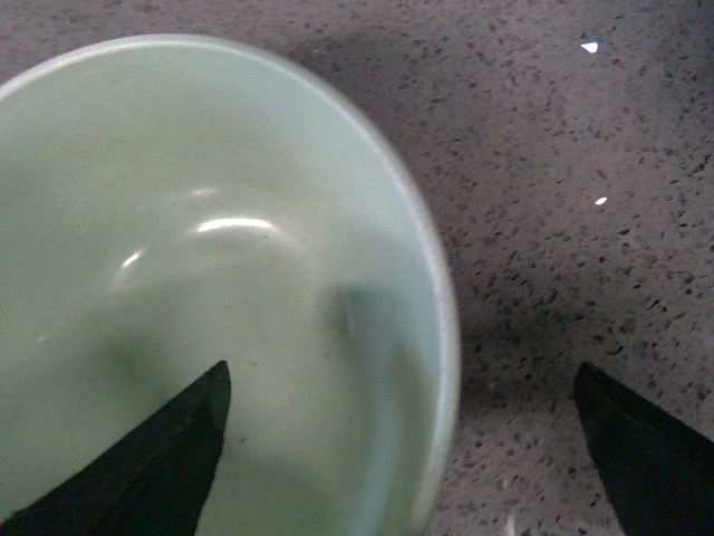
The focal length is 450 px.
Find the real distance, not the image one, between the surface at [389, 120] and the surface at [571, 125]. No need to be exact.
2 inches

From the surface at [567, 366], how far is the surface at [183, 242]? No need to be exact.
4 inches

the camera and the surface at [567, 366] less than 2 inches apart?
No

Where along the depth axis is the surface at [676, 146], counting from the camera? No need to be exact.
5 inches

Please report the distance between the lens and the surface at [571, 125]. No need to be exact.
5 inches

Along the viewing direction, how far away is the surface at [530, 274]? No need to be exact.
5 inches

